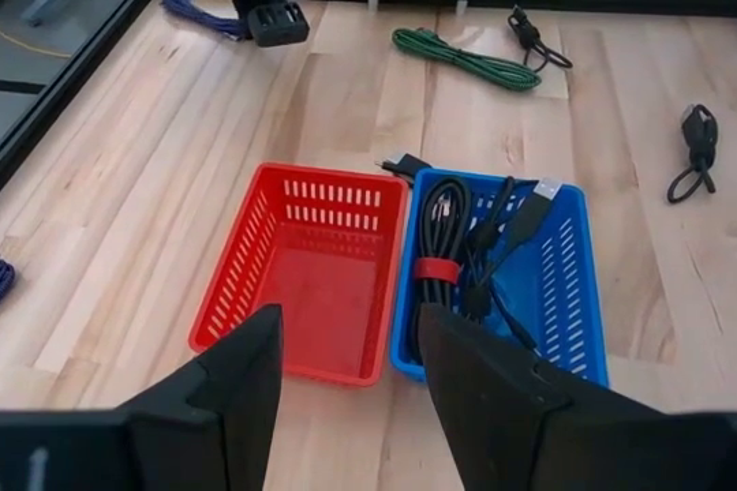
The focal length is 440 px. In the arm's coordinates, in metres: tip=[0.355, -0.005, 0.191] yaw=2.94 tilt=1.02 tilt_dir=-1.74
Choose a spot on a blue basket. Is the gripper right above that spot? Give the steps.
Blue basket: pixel (564, 295)
Where the gripper would land: (351, 485)
Error right in the image: about 0.143 m
Error up in the image: about 0.103 m
Image right, in the arm's axes = (cos(yaw), sin(yaw)) = (cos(2.94), sin(2.94)) = (-0.980, 0.200)
Image up, in the arm's axes = (-sin(yaw), cos(yaw)) = (-0.200, -0.980)
Move = error right * image right + error up * image up = 0.143 * (-0.980, 0.200) + 0.103 * (-0.200, -0.980) = (-0.161, -0.072) m
Target = tip + move = (0.355, -0.005) + (-0.161, -0.072) = (0.194, -0.077) m
Length of the move = sqrt((-0.161)^2 + (-0.072)^2) = 0.176 m
Lined up (within 0.02 m)? 0.176 >= 0.02, so no
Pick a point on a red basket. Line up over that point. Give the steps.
Red basket: pixel (305, 273)
Where the gripper would land: (351, 485)
Error right in the image: about -0.029 m
Error up in the image: about 0.146 m
Image right, in the arm's axes = (cos(yaw), sin(yaw)) = (cos(2.94), sin(2.94)) = (-0.980, 0.200)
Image up, in the arm's axes = (-sin(yaw), cos(yaw)) = (-0.200, -0.980)
Move = error right * image right + error up * image up = -0.029 * (-0.980, 0.200) + 0.146 * (-0.200, -0.980) = (-0.001, -0.149) m
Target = tip + move = (0.355, -0.005) + (-0.001, -0.149) = (0.354, -0.154) m
Length of the move = sqrt((-0.001)^2 + (-0.149)^2) = 0.149 m
Lined up already (within 0.02 m)? 0.149 >= 0.02, so no
